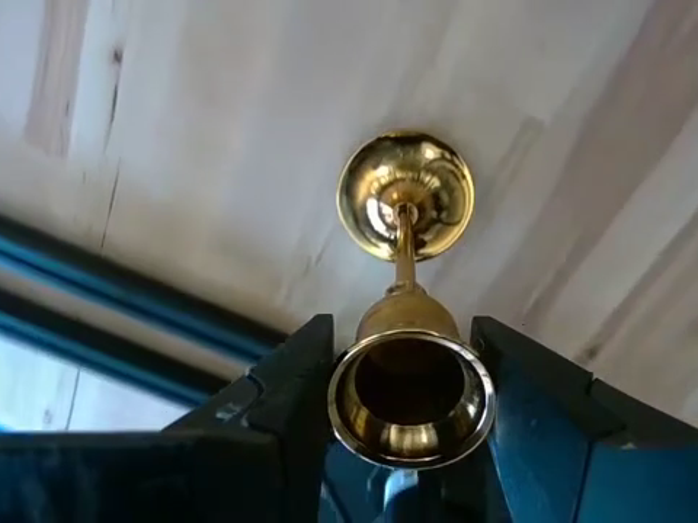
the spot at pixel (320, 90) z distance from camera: 0.235m
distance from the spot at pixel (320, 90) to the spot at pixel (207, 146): 0.069m
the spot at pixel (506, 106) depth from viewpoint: 0.226m
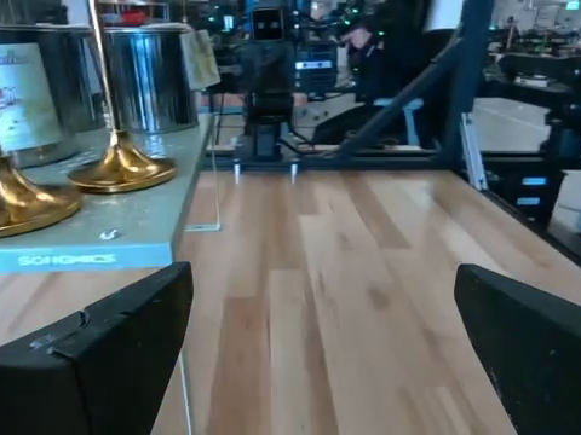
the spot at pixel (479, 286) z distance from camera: 0.095m
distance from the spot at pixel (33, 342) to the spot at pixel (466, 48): 0.778m
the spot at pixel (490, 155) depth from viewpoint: 0.812m
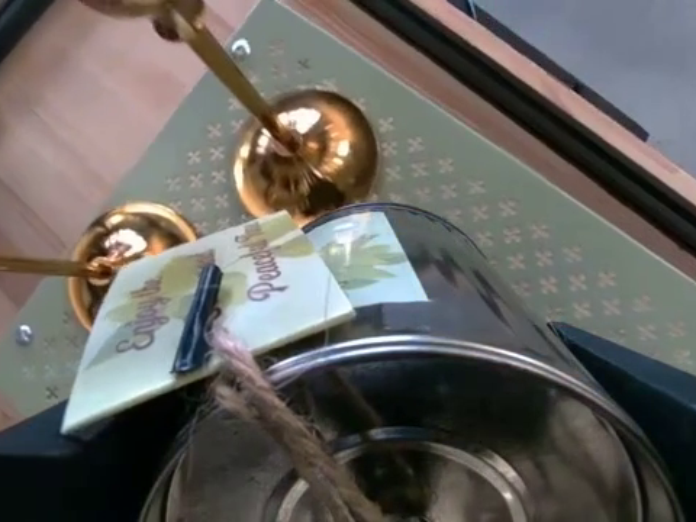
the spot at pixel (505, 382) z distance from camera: 0.066m
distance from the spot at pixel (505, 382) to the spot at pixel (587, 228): 0.147m
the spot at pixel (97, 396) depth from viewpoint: 0.062m
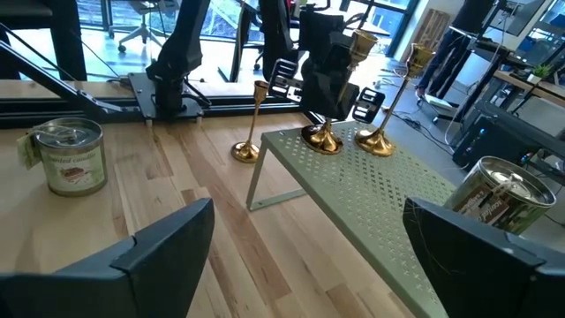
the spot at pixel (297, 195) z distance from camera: 0.556m
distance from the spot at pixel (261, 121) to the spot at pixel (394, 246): 0.517m
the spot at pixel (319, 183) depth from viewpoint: 0.354m
